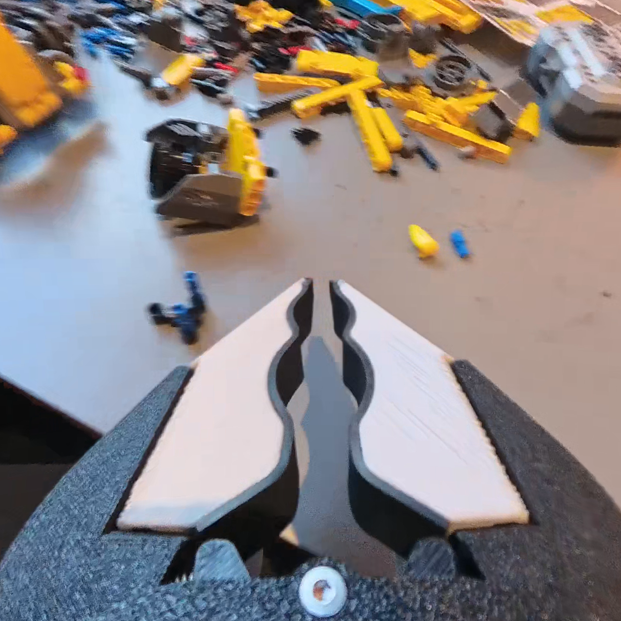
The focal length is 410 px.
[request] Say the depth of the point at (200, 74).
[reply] ~28.9 cm
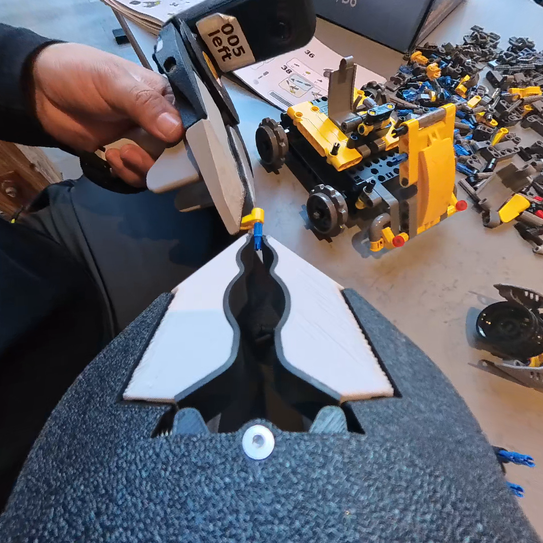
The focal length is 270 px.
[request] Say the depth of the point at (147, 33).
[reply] ~32.5 cm
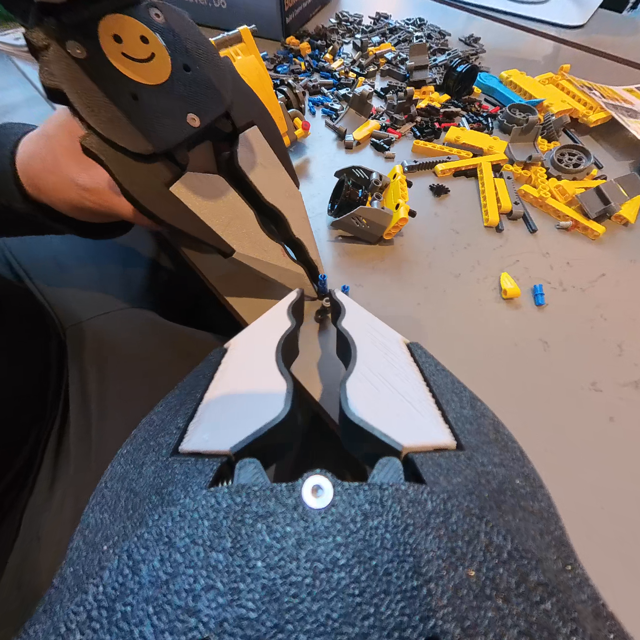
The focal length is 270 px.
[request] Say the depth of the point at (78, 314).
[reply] ~28.8 cm
